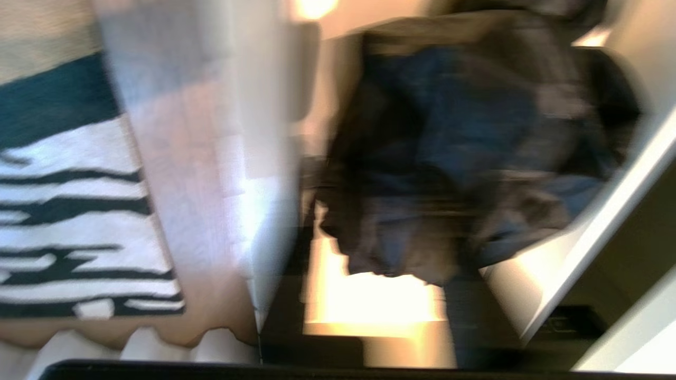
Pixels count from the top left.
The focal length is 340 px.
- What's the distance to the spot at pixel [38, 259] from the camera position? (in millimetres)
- 647mm
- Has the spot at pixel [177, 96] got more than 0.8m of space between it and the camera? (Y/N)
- N
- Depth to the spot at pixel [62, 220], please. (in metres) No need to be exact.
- 0.60m
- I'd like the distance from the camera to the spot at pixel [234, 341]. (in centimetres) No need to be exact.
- 85cm
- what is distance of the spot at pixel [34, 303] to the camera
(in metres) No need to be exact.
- 0.71m
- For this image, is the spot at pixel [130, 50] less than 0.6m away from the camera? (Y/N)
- Y
